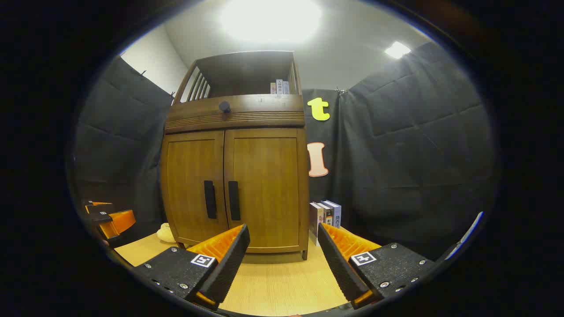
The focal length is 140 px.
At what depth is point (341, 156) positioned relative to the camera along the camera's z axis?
1.211 meters

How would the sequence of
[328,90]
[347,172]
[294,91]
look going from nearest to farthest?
[294,91]
[347,172]
[328,90]

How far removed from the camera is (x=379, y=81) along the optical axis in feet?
2.383

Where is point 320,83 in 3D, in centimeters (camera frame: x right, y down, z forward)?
(43.8, -101.8, 136.0)

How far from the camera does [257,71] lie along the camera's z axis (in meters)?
0.701

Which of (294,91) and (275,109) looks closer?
(275,109)

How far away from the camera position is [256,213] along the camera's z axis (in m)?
0.423

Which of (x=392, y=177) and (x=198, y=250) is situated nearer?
(x=198, y=250)

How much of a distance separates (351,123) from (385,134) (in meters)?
0.392

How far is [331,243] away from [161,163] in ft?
1.891

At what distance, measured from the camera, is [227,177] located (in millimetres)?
417

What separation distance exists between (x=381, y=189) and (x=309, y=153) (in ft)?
2.337

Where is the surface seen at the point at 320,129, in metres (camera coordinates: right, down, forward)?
(0.353, -0.346, 1.277)

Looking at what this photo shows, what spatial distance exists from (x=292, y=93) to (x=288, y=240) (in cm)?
74.9

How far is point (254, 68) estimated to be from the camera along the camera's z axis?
671 mm

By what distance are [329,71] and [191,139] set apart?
1755 millimetres

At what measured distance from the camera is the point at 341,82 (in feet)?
4.434

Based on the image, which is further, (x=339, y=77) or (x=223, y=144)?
(x=339, y=77)

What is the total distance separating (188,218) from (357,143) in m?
1.164

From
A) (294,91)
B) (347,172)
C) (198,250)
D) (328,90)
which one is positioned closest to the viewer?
(198,250)

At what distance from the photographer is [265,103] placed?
18.38 inches

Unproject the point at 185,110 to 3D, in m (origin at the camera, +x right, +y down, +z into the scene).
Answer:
(-0.378, -0.227, 0.420)

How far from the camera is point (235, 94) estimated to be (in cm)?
80.5
